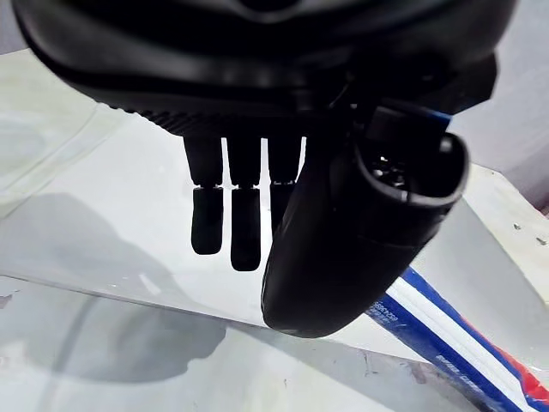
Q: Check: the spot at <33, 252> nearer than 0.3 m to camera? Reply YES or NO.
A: YES
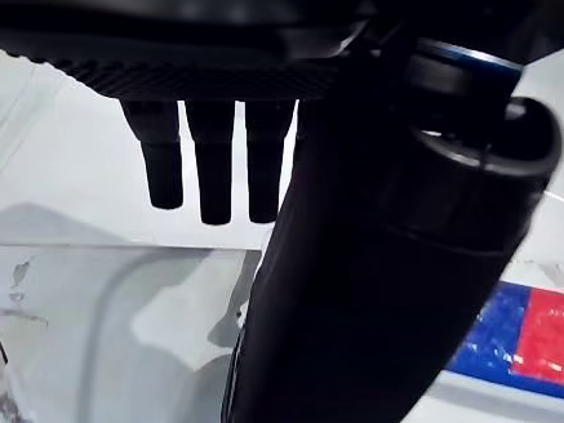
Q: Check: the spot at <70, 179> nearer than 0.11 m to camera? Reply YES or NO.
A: NO
